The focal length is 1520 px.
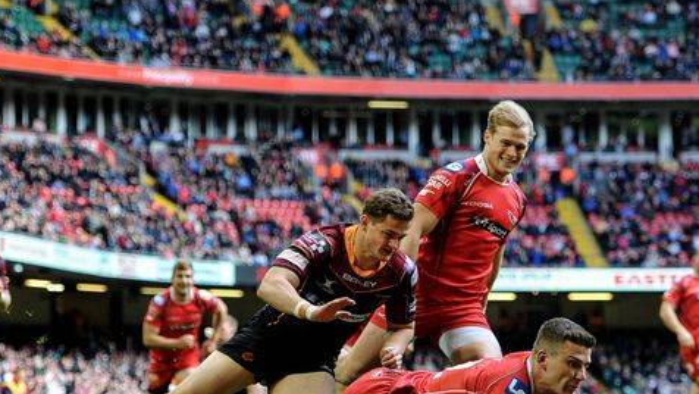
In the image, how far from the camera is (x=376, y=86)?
52.5 metres

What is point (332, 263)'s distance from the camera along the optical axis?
10.2 meters

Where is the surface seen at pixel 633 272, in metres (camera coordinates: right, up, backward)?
(8.80, -2.35, -46.85)

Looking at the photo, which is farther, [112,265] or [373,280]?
[112,265]

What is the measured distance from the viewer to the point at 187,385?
10.3m

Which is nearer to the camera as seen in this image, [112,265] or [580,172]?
[112,265]

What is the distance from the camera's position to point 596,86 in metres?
53.2

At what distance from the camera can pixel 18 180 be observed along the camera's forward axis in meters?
41.7

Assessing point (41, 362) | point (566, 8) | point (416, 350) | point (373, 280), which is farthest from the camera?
point (566, 8)

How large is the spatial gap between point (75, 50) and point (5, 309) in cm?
3380

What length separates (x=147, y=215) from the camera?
44573 mm

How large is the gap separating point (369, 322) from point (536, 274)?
35.6 meters

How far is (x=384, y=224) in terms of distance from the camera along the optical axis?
9635 mm

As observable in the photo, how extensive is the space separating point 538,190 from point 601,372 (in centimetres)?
674

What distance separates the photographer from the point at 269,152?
169 feet

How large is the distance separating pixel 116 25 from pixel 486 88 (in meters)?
12.9

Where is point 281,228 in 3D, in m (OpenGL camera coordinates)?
(-2.10, -0.97, -46.94)

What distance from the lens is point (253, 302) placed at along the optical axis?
163ft

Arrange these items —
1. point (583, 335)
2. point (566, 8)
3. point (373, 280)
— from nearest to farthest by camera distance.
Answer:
1. point (583, 335)
2. point (373, 280)
3. point (566, 8)

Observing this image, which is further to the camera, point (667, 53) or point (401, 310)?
point (667, 53)

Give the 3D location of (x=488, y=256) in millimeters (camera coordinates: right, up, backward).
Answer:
(1088, -466, -11891)

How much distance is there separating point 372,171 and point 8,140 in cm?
1269

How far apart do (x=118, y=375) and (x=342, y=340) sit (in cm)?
3140
